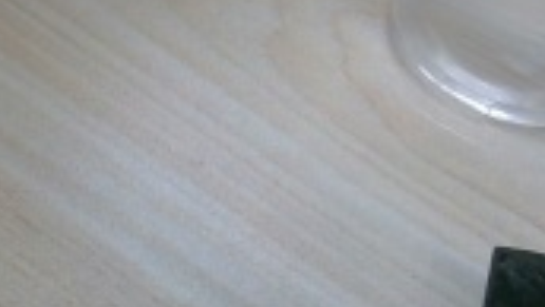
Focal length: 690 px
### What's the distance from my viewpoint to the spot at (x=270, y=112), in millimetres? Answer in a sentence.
The distance from the camera to the spot at (x=270, y=112) is 130 mm.

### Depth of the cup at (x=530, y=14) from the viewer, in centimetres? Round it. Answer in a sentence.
The cup at (x=530, y=14) has a depth from the camera of 12 cm.

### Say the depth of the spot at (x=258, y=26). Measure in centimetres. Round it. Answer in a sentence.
Measured from the camera, the spot at (x=258, y=26) is 14 cm away.

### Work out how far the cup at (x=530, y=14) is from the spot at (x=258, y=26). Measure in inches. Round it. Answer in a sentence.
In the real scene, the cup at (x=530, y=14) and the spot at (x=258, y=26) are separated by 2 in, point to point.

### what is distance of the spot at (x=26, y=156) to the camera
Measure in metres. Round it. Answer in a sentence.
The camera sees the spot at (x=26, y=156) at a depth of 0.12 m.

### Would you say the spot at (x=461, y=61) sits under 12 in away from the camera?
Yes.

